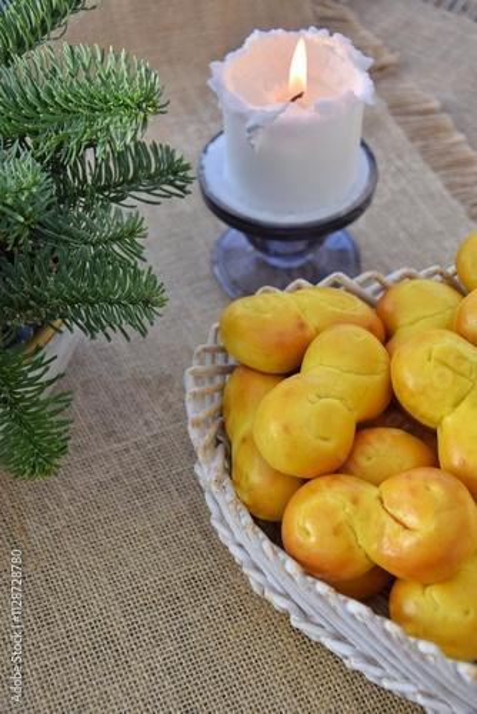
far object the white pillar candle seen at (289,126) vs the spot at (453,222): the spot at (453,222)
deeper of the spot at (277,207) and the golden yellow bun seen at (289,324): the spot at (277,207)
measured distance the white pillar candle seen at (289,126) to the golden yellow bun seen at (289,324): 119 millimeters
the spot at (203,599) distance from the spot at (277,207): 210 millimeters
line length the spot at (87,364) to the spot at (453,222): 234 millimeters
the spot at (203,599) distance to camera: 620 millimeters
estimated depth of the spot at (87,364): 714 millimeters
